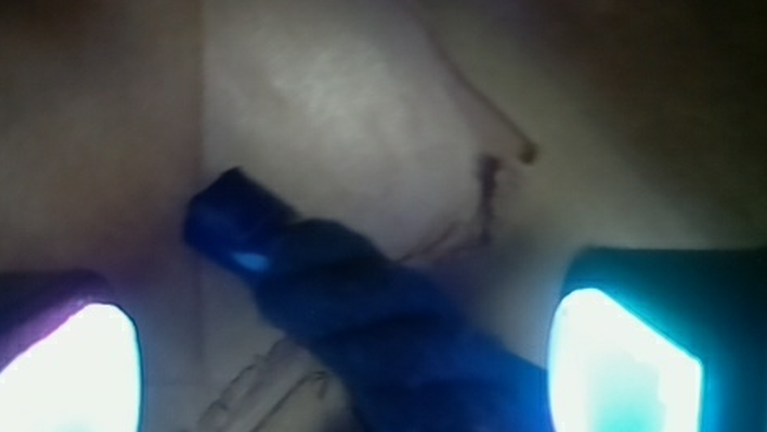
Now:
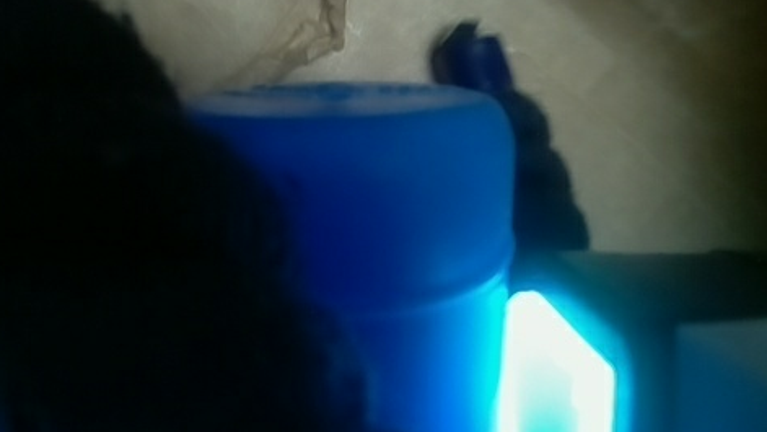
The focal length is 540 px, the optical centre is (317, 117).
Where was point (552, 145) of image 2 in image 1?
hidden
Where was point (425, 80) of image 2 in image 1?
hidden
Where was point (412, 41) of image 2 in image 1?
[556, 253]
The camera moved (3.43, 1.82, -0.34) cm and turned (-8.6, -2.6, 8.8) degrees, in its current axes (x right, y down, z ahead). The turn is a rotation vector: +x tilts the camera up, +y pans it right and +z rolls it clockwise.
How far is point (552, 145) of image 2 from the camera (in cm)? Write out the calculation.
In image 1: hidden, so can't triangulate
Depth ≈ 11.1 cm
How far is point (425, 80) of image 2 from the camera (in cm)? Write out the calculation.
In image 1: hidden, so can't triangulate
Depth ≈ 10.7 cm
